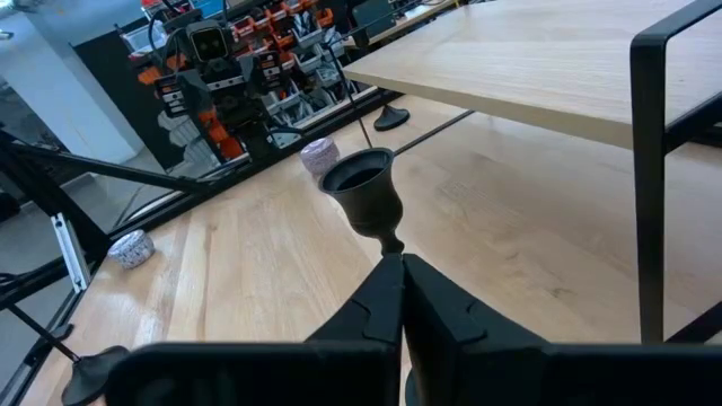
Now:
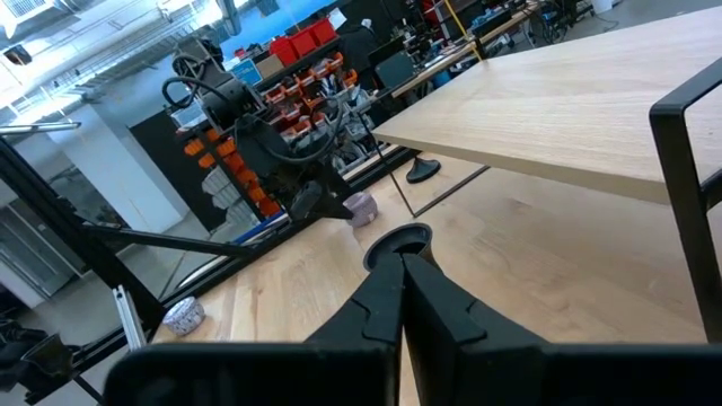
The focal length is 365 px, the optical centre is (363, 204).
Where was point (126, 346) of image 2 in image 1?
[68, 278]
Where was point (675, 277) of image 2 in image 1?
[616, 234]
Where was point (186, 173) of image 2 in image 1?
[140, 104]
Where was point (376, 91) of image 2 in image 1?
[350, 32]
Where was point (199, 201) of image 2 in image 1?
[154, 136]
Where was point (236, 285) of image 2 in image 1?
[189, 222]
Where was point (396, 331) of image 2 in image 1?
on the gripper
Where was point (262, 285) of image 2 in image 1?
[217, 223]
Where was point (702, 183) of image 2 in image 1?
[667, 124]
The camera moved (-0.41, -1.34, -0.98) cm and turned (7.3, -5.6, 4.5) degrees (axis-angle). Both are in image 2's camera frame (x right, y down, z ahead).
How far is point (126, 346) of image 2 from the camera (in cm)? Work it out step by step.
Same point in image 1: (68, 278)
Lens distortion: small
Without the rotation = (68, 278) rotated by (-7.3, 5.6, -4.5) degrees = (121, 342)
Parallax in x = 121 - 126 = -5 px, too small to triangulate
Depth ≈ 72.8 cm
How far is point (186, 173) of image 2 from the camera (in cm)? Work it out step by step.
Same point in image 1: (140, 104)
Lens distortion: small
Without the rotation = (140, 104) rotated by (-7.3, 5.6, -4.5) degrees = (186, 171)
Parallax in y = 171 - 173 = -2 px, too small to triangulate
Depth ≈ 375.5 cm
